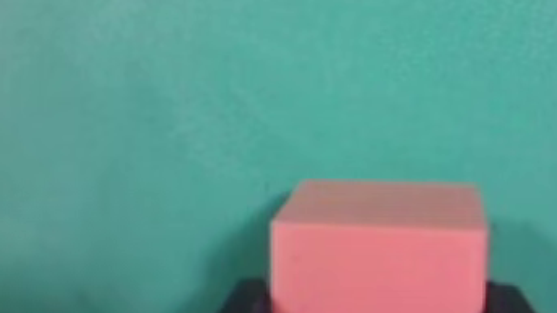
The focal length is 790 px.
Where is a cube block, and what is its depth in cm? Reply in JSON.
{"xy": [379, 261], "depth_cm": 11.0}
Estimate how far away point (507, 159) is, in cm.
15.5
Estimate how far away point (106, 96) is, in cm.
15.6
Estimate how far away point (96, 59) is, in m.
0.153
